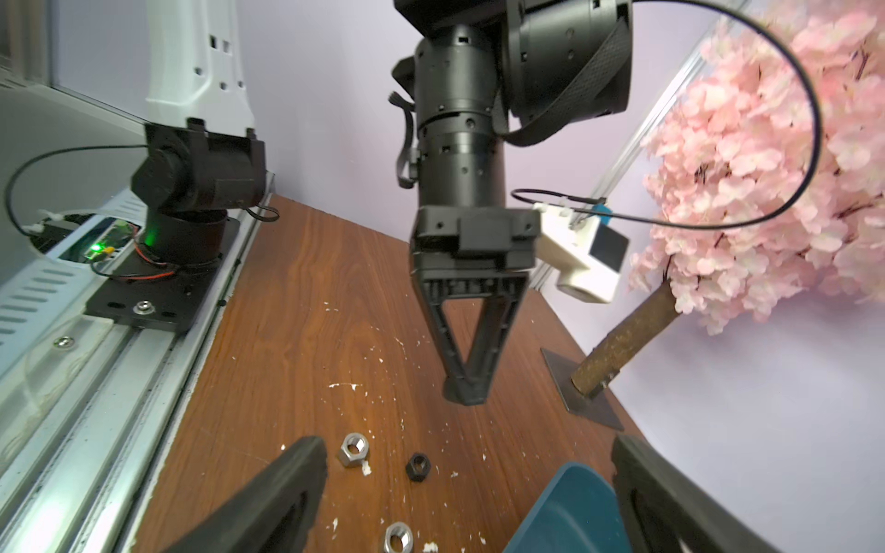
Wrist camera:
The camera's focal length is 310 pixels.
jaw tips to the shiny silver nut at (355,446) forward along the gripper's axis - 6 inches
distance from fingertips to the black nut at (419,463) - 11 inches
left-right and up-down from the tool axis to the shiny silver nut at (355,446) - Left 4 inches, down 7 inches
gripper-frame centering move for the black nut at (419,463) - Left 2 inches, down 9 inches
